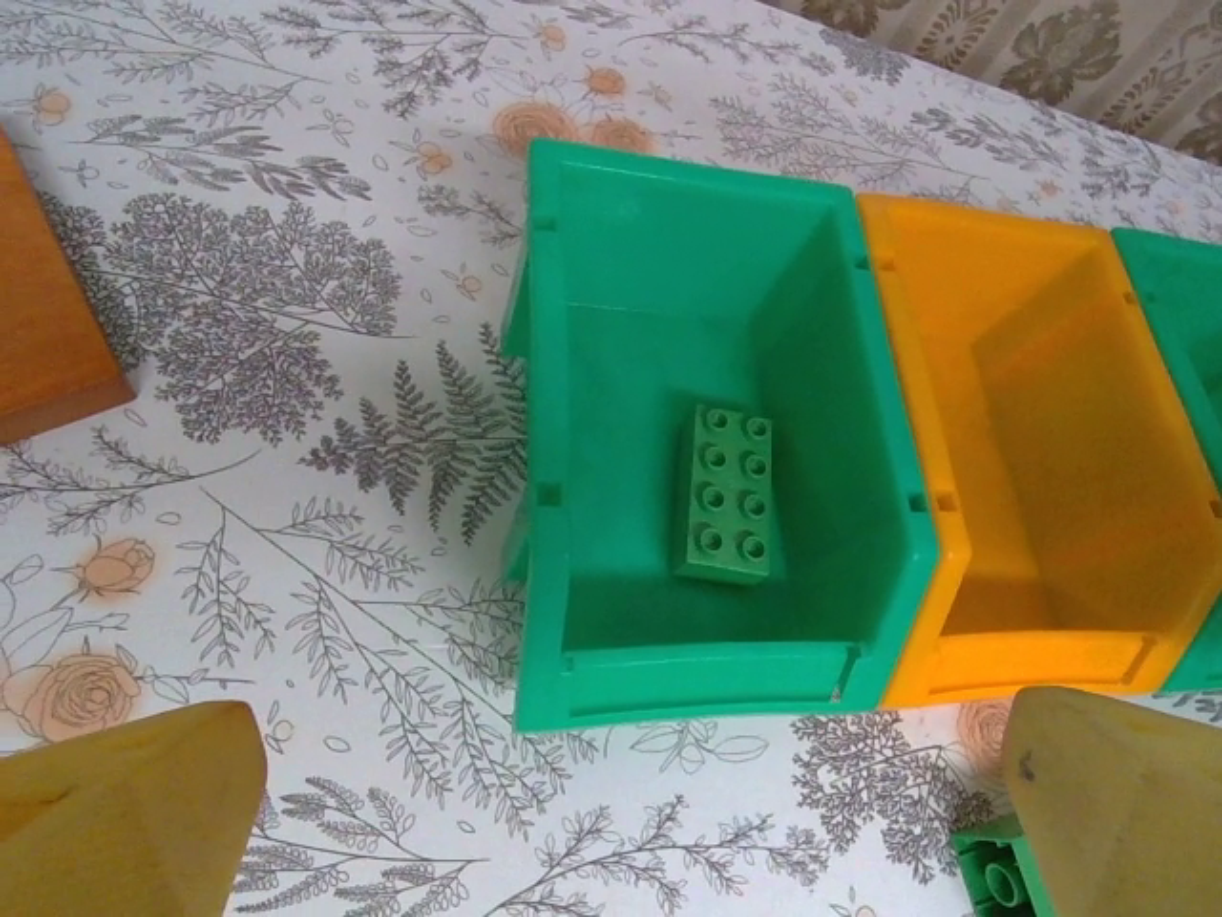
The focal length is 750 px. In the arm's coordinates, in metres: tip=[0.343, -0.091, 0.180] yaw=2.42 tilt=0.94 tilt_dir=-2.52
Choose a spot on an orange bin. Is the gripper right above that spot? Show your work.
Orange bin: at (1075, 507)
Going straight down, the gripper lands at: (484, 788)
Error right in the image ≈ 0.233 m
Error up in the image ≈ 0.106 m
Image right, in the arm's axes = (cos(yaw), sin(yaw)) = (cos(2.42), sin(2.42)) = (-0.751, 0.661)
Image up, in the arm's axes = (-sin(yaw), cos(yaw)) = (-0.661, -0.751)
Move = error right * image right + error up * image up = 0.233 * (-0.751, 0.661) + 0.106 * (-0.661, -0.751) = (-0.245, 0.074) m
New position = tip + move = (0.343, -0.091) + (-0.245, 0.074) = (0.098, -0.017) m
Distance to move = sqrt((-0.245)^2 + 0.074^2) = 0.256 m
Lined up (within 0.02 m)? 0.256 >= 0.02, so no
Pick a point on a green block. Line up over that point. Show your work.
Green block: at (722, 545)
Going straight down, the gripper lands at: (484, 788)
Error right in the image ≈ 0.074 m
Error up in the image ≈ 0.077 m
Image right, in the arm's axes = (cos(yaw), sin(yaw)) = (cos(2.42), sin(2.42)) = (-0.751, 0.661)
Image up, in the arm's axes = (-sin(yaw), cos(yaw)) = (-0.661, -0.751)
Move = error right * image right + error up * image up = 0.074 * (-0.751, 0.661) + 0.077 * (-0.661, -0.751) = (-0.106, -0.009) m
New position = tip + move = (0.343, -0.091) + (-0.106, -0.009) = (0.237, -0.100) m
Distance to move = sqrt((-0.106)^2 + (-0.009)^2) = 0.106 m
Lined up before the move (within 0.02 m)? 0.106 >= 0.02, so no
